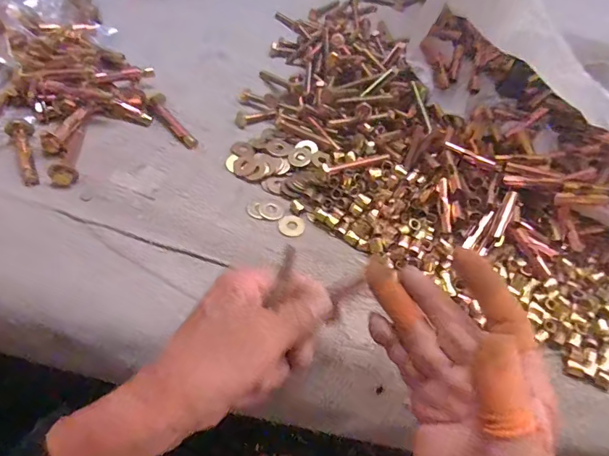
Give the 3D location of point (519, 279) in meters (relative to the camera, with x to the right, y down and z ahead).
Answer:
(0.163, 0.039, 0.333)

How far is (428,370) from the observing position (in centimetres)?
24.1

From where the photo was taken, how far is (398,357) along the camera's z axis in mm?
250

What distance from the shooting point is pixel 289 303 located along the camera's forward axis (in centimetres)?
24.6

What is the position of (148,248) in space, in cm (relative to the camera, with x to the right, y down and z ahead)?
(-11.2, 1.5, 31.3)

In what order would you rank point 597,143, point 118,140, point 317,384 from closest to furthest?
point 317,384 → point 118,140 → point 597,143

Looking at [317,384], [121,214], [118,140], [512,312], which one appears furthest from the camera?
[118,140]

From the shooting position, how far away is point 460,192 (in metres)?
0.351

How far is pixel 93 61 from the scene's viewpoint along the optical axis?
40.5 cm

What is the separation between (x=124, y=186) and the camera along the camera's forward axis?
1.128 ft

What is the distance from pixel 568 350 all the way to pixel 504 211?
109mm

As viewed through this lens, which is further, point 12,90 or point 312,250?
point 12,90

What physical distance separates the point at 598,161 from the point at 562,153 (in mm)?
30

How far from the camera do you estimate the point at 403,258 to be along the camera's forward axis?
1.085 ft

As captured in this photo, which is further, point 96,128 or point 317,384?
point 96,128

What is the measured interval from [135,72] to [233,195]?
16.1 cm

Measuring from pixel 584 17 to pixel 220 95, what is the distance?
0.327 meters

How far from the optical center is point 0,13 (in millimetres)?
413

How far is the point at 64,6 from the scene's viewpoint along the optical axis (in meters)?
0.440

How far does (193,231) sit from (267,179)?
7.9cm

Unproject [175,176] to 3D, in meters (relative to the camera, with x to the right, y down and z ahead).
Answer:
(-0.105, -0.041, 0.355)

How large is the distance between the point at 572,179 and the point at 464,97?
0.145 m

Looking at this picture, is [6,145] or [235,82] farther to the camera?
[235,82]
